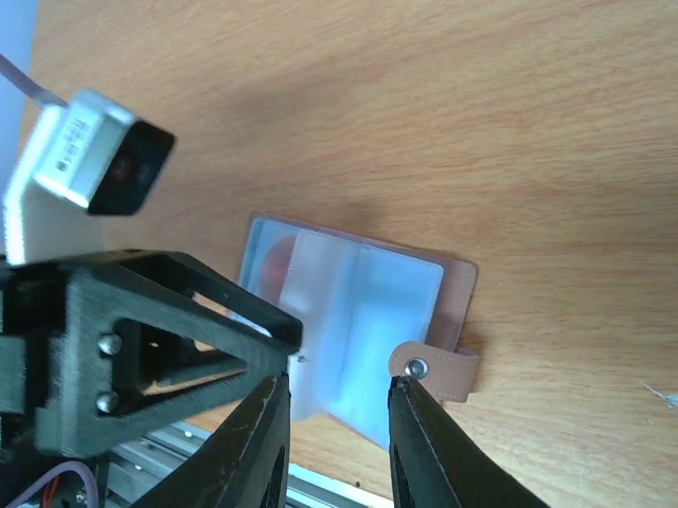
Find the distance between the surface at <299, 228> and the camera.
(A) 26 centimetres
(B) 12 centimetres
(C) 122 centimetres
(D) 56 centimetres
A
How far off is the surface at <326, 170> from whoever took this picture?
(A) 19 centimetres
(B) 26 centimetres
B
I'd like the distance from the camera to the surface at <366, 138>.
(A) 12 centimetres
(B) 6 centimetres
(C) 25 centimetres
C
Looking at this photo, what's the depth of the surface at <92, 68>?
(A) 28 centimetres
(B) 47 centimetres
(C) 77 centimetres
B
Which of the surface at <506, 329> or the surface at <222, 239> is the shorter distance from the camera?
(A) the surface at <222, 239>
(B) the surface at <506, 329>
B
What depth would a depth sensor at the camera report for the surface at <493, 243>?
(A) 42 centimetres
(B) 5 centimetres
(C) 10 centimetres
(D) 20 centimetres
D
Give me the direct distance from the surface at <366, 138> to the surface at <493, 243>.
(A) 15 centimetres
(B) 34 centimetres
(C) 22 centimetres
(D) 10 centimetres
D
